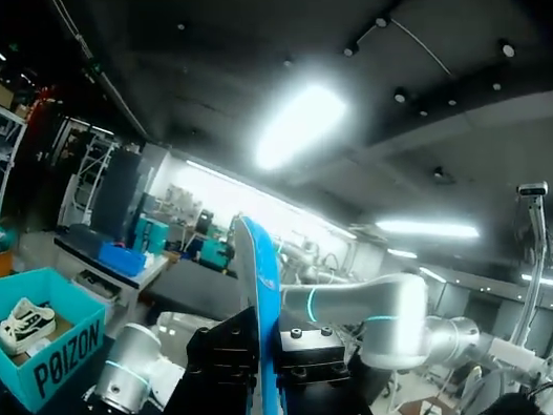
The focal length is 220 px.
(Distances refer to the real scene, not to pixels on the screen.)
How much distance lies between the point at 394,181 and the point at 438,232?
1.03 metres

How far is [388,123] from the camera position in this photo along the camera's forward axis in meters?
1.96

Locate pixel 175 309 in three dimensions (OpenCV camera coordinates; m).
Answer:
(-0.589, 0.590, 1.104)

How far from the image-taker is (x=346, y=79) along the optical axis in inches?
66.05

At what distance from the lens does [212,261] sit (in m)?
2.62

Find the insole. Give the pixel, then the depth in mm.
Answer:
(261,316), 90 mm

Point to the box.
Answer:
[37, 358]

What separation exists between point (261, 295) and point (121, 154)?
75.33 inches

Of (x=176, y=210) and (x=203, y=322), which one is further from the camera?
(x=176, y=210)

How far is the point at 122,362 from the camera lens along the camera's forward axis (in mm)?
263

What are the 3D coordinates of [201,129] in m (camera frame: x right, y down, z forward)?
(-1.213, -1.313, 3.389)

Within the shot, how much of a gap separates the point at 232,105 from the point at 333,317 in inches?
107.31

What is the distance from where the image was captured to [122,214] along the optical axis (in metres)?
1.40

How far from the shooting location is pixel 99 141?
9.067ft

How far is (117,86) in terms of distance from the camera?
94.41 inches

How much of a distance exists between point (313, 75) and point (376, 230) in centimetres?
339.7

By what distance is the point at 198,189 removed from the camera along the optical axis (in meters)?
4.09

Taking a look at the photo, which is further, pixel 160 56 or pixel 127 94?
pixel 127 94

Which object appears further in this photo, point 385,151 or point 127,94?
point 127,94
